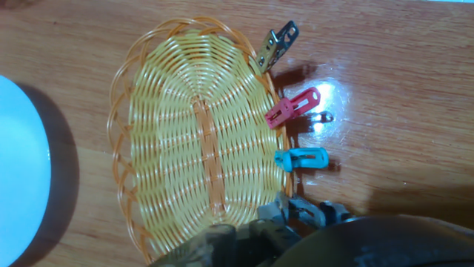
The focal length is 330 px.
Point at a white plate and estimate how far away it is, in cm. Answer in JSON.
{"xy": [25, 164], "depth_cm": 35.3}
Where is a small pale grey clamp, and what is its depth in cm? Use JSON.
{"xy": [277, 44], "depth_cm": 20.1}
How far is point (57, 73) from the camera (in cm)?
35.2
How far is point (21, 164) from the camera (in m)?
0.355
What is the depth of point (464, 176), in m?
0.243
